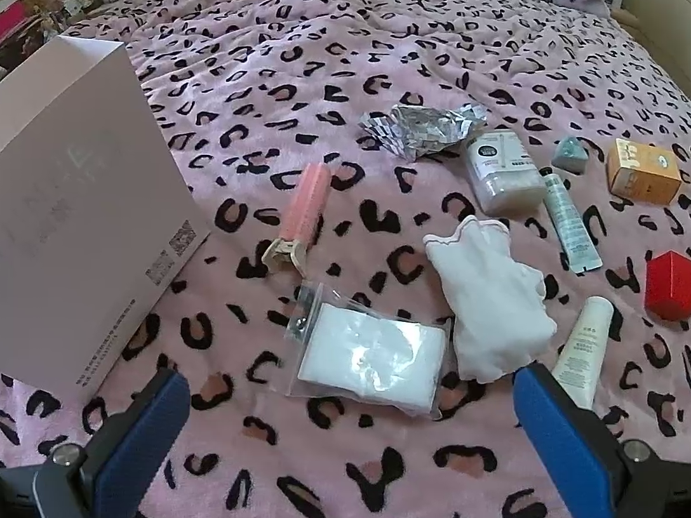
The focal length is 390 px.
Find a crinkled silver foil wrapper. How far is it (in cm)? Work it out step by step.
Location: (411, 133)
Endpoints: (423, 106), (424, 155)
Apparent size = √((424 − 423)² + (155 − 106)²) = 49 px
Real size ≈ 4.7 cm
Distance = focal length × real size ÷ apparent size = 390 × 4.7 ÷ 49 = 37.4 cm
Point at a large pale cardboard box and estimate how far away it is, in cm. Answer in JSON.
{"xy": [54, 216], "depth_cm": 17.8}
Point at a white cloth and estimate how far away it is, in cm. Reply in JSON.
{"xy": [492, 293], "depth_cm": 24.6}
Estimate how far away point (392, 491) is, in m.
0.222
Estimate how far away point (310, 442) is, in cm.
24.4
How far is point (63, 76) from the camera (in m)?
0.179
